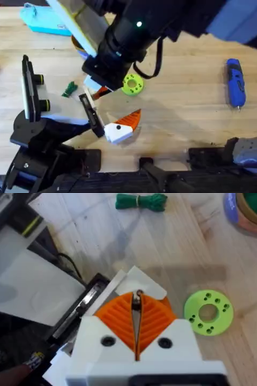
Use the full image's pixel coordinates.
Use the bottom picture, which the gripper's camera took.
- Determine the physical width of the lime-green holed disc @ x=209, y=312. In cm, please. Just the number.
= 8.9
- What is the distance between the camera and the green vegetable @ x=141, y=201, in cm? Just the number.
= 37.5
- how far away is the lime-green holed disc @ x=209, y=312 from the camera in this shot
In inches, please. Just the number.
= 15.3
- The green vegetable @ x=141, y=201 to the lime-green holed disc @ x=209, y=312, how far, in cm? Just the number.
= 25.3
